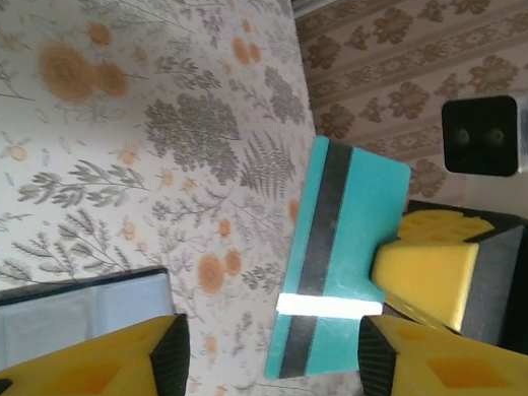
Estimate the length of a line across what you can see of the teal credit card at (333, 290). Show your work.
True size ≈ 8.4 cm
Edge pixels: (314, 374), (365, 150)
Size in the image = √((365 - 314)² + (374 - 150)²) = 230 px
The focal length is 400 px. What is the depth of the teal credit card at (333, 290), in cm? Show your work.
Depth = focal length × true size / size in the image = 400 × 8.4 / 230 = 14.6 cm
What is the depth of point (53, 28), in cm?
29.5
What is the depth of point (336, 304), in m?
0.147
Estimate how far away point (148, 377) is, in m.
0.068
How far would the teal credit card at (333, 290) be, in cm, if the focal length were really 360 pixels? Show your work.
Depth = focal length × true size / size in the image = 360 × 8.4 / 230 = 13.1 cm
